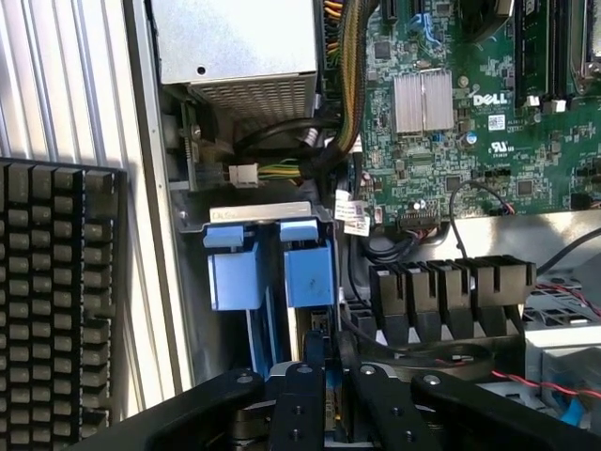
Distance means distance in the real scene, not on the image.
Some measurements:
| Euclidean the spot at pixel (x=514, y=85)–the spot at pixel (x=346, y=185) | 17 centimeters |
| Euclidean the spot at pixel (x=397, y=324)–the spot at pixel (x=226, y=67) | 18 centimeters |
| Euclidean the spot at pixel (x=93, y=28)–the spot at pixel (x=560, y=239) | 43 centimeters |
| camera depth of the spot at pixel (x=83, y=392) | 31 centimeters |
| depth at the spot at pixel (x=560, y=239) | 32 centimeters |
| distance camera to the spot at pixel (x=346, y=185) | 25 centimeters |
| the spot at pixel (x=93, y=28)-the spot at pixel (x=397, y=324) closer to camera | the spot at pixel (x=397, y=324) |
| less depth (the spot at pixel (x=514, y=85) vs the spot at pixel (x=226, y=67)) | the spot at pixel (x=226, y=67) |
